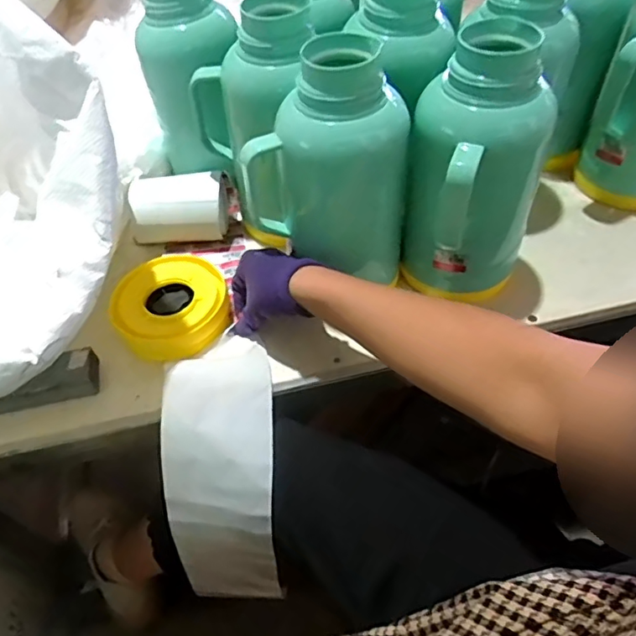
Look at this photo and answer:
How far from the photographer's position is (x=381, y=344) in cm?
46.3

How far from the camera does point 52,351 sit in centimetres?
39.7

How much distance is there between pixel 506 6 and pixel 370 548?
54.8cm

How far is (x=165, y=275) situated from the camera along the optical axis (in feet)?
2.051

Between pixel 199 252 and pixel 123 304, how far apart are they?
0.446 feet

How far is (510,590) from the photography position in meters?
0.424

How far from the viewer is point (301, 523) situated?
52.8 centimetres

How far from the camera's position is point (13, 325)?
1.276 ft

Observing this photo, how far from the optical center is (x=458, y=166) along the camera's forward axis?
18.58 inches

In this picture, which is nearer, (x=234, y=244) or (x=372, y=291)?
(x=372, y=291)

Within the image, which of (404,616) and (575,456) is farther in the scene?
(404,616)

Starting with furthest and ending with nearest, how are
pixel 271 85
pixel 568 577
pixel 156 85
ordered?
pixel 156 85, pixel 271 85, pixel 568 577

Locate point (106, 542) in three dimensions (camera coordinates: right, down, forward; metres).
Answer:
(-0.313, 0.331, 0.769)

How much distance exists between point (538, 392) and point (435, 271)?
0.226m

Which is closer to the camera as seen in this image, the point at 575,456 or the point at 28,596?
the point at 575,456

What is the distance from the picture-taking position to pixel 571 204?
0.706m

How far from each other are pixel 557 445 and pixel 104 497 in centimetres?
73.8

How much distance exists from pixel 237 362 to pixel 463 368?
0.237 metres

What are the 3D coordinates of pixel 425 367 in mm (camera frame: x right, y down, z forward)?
(88, 41, 445)

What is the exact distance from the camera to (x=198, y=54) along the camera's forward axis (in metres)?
0.608

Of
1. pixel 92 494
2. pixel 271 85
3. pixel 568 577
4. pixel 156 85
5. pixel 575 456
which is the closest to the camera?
pixel 575 456

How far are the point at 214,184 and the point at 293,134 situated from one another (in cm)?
18.9

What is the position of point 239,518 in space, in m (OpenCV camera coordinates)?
(-0.078, 0.200, 0.526)
